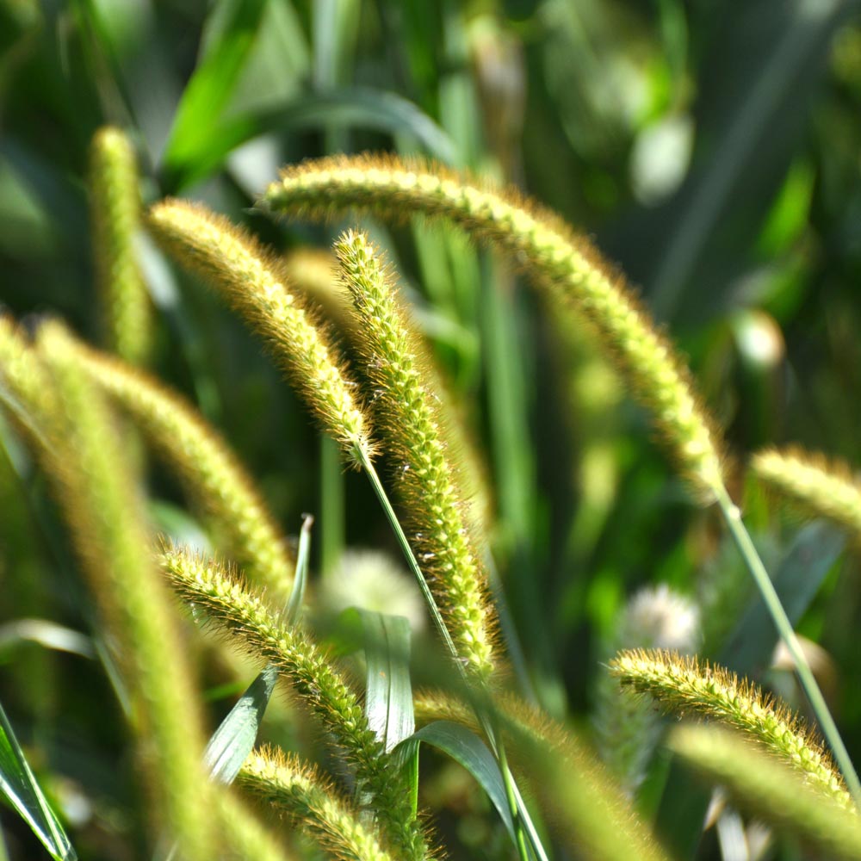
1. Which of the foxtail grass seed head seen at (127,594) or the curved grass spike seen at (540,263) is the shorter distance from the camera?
The foxtail grass seed head
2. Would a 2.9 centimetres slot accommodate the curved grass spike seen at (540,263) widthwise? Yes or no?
Yes
